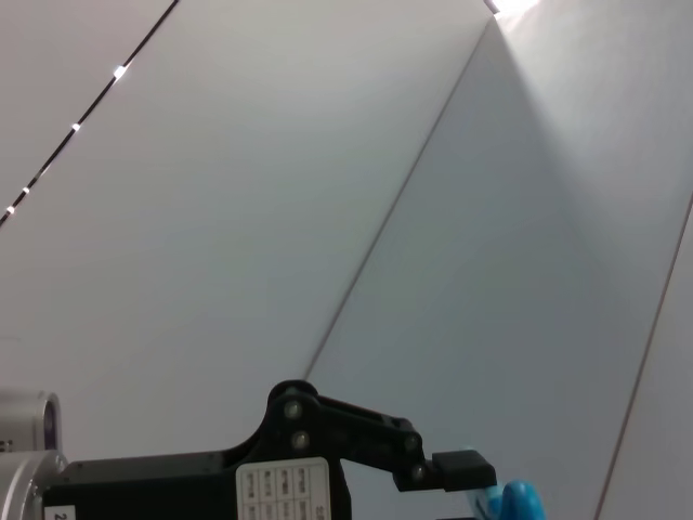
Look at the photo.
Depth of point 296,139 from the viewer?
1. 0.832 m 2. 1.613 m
1
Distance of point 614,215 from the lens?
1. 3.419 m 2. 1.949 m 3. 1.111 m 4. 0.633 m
4
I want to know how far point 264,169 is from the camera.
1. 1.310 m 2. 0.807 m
2
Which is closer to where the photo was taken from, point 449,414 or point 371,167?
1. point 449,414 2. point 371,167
1
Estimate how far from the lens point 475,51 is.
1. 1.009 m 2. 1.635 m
1
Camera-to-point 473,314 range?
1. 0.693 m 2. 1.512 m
1
